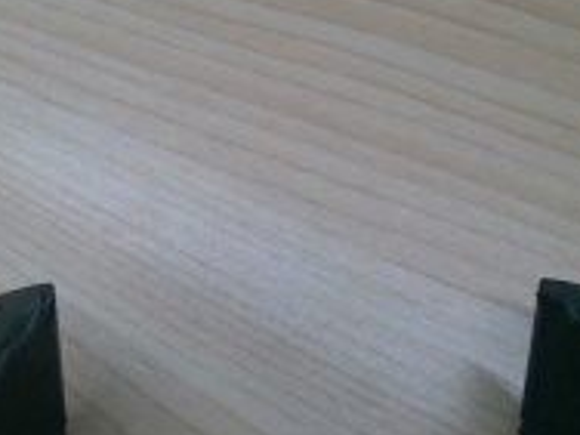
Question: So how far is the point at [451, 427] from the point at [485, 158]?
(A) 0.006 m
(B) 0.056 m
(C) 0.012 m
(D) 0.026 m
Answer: B

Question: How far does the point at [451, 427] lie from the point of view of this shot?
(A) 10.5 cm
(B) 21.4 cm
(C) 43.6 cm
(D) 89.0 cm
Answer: A

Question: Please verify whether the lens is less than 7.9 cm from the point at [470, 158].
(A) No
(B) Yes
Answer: A

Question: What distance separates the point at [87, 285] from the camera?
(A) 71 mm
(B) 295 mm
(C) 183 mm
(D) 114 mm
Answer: D

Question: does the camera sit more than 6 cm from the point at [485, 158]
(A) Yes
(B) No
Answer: A

